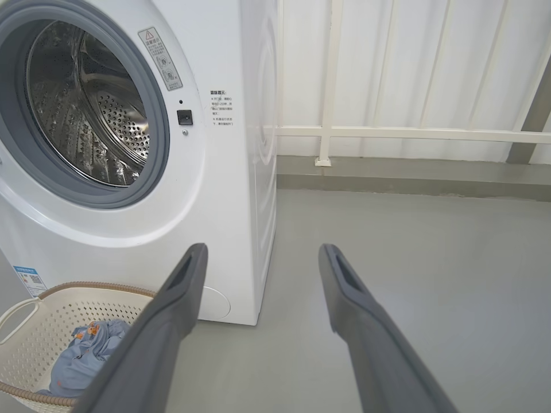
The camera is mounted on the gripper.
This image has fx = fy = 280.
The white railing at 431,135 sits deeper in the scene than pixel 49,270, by 61.1 cm.
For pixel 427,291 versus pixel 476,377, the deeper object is pixel 427,291.
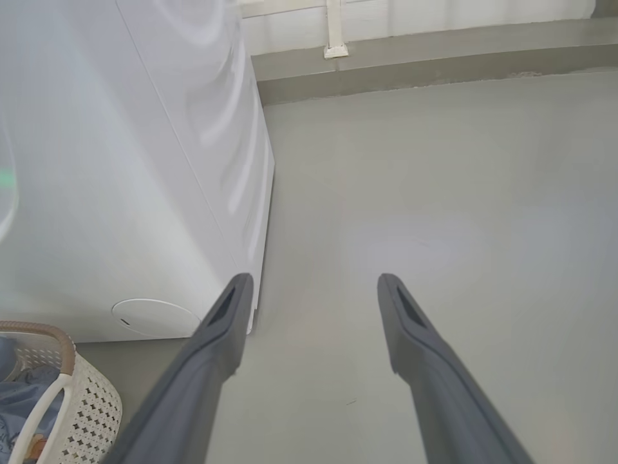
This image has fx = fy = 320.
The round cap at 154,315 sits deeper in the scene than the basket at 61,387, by 9.7 cm.
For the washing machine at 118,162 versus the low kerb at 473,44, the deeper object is the low kerb.
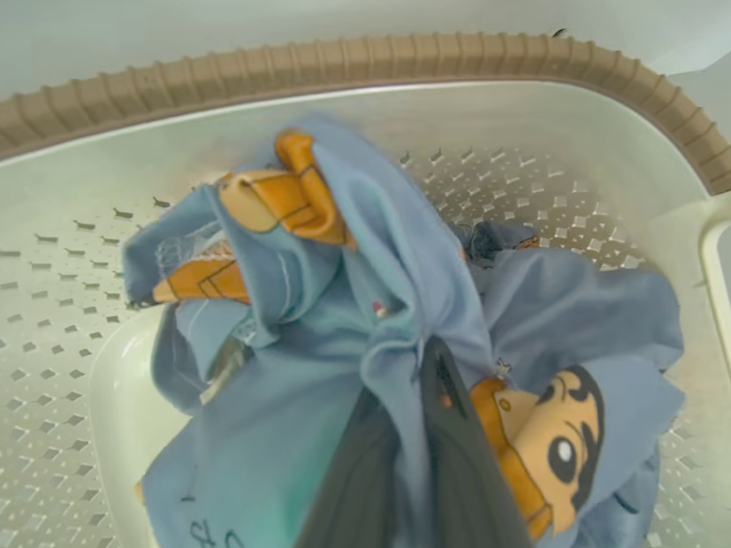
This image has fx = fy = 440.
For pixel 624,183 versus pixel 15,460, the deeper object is pixel 15,460.
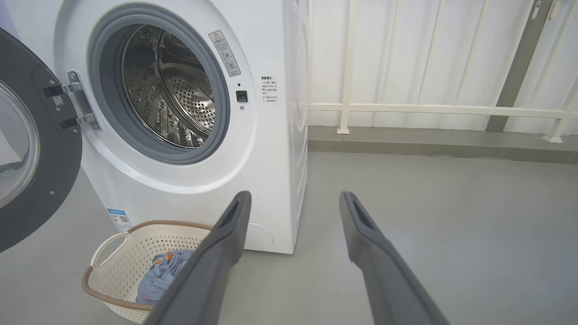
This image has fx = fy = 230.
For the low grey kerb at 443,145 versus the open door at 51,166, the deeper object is the low grey kerb.
